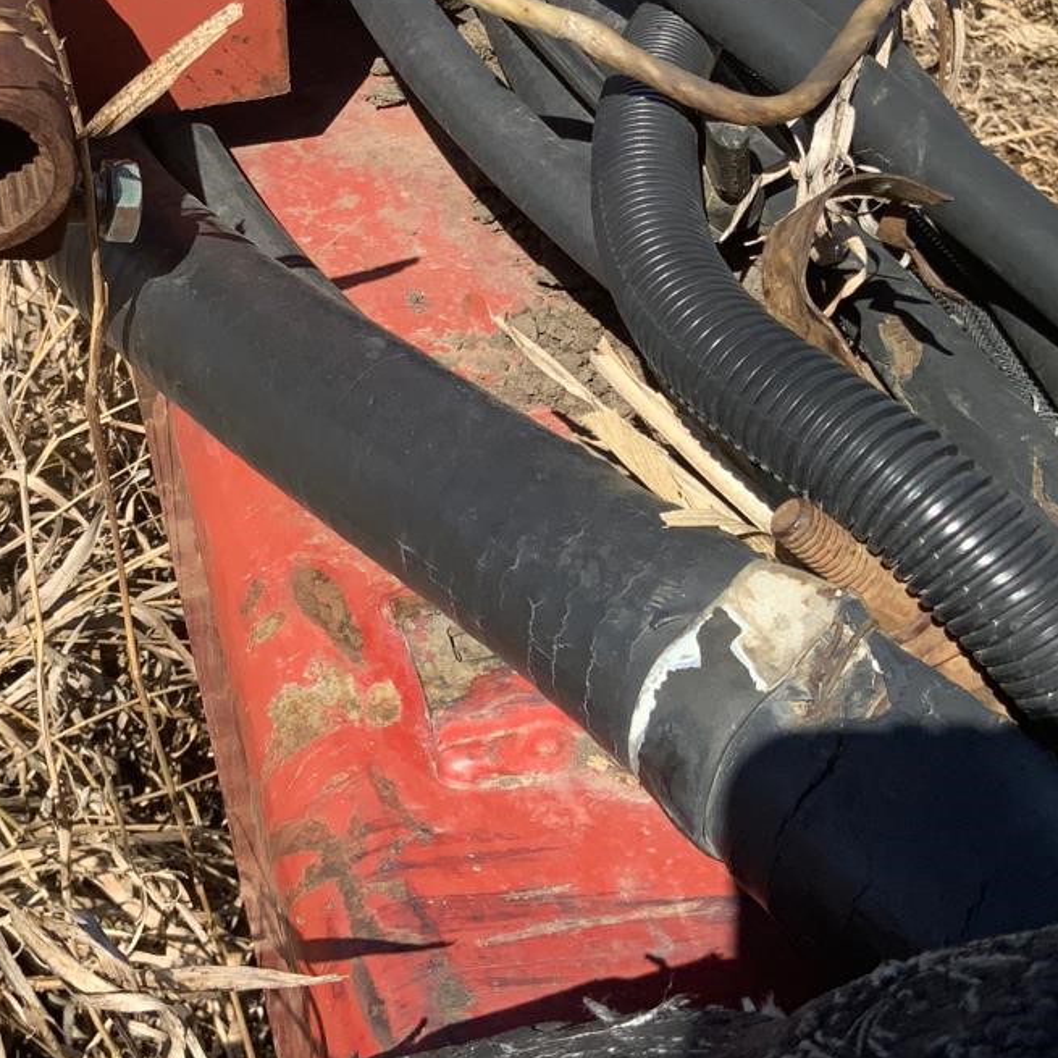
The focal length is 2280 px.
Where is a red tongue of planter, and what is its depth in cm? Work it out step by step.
Pixel: (406, 705)
Edges: (296, 146), (493, 1024)
Size in the image = √((493 - 296)² + (1024 - 146)²) = 900 px
Physical size ≈ 22.5 cm
Depth = focal length × physical size / size in the image = 2280 × 22.5 / 900 = 57.0 cm
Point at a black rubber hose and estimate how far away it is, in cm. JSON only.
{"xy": [629, 617], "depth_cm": 49.8}
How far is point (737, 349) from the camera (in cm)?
55.8
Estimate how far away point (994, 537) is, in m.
0.510
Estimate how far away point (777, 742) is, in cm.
47.6
